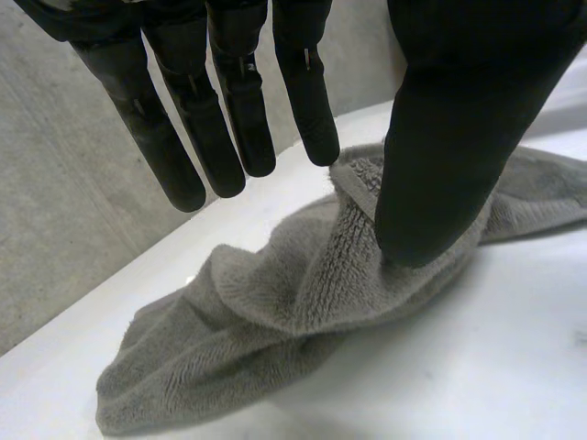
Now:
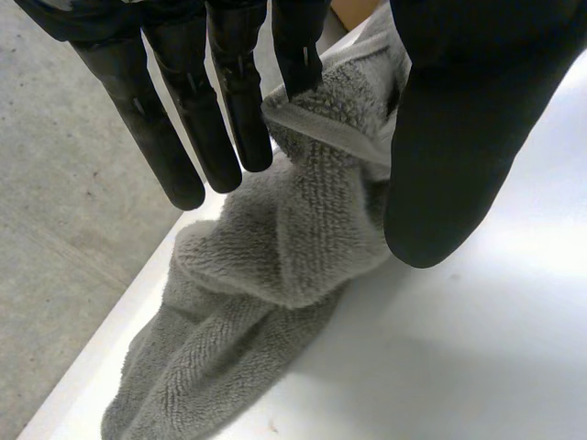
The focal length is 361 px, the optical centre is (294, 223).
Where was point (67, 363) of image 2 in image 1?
[68, 303]
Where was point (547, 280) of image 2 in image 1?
[494, 410]
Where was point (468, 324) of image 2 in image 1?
[425, 418]
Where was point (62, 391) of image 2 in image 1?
[58, 328]
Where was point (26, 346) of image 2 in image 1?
[40, 276]
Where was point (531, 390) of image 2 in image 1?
out of view
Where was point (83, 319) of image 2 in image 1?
[94, 269]
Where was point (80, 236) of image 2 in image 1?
[117, 194]
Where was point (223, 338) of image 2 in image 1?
[231, 353]
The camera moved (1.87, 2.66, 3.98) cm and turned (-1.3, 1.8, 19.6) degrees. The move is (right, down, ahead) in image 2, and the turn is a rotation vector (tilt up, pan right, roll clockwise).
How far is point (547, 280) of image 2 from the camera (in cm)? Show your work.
In image 1: (494, 410)
Lens distortion: small
Without the rotation = (494, 410) rotated by (1.3, -1.8, -19.6) degrees = (526, 323)
Parallax in y = 323 - 280 = 43 px
Pixels from centre = 323 - 223 = 100 px
Depth = (focal length · move down - pixels from centre · move ahead) / parallax = (361 · 2.66 - 100 · 3.98) / 43 = (960.26 - 398) / 43 = 562.26 / 43 = 13.1 cm
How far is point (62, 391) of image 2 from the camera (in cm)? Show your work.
In image 1: (58, 328)
Lens distortion: small
Without the rotation = (58, 328) rotated by (1.3, -1.8, -19.6) degrees = (92, 397)
Parallax in x = 92 - 62 = 30 px
Pixels from centre = 92 - 294 = -202 px
Depth = (focal length · move right - pixels from centre · move ahead) / parallax = (361 · 1.87 - (-202) · 3.98) / 30 = (675.07 - (-803.96)) / 30 = 1479.03 / 30 = 49.3 cm
